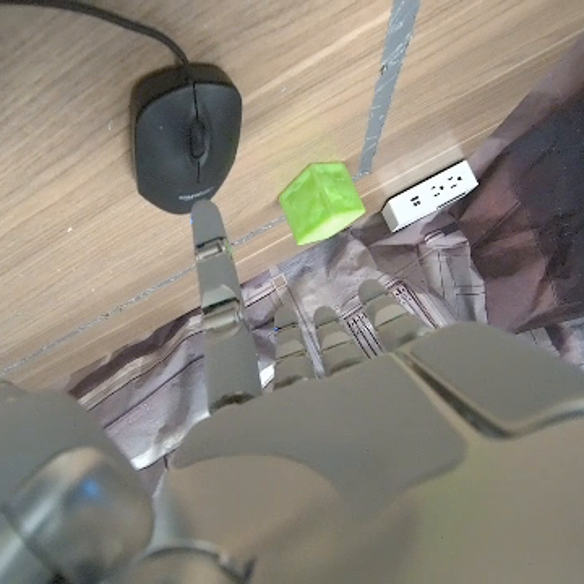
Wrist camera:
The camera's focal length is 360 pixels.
- the mouse how wide
Measure in centimeters.
= 5.6
- Tell me the distance from the viewpoint to the mouse. Measure in centimeters.
= 16.3
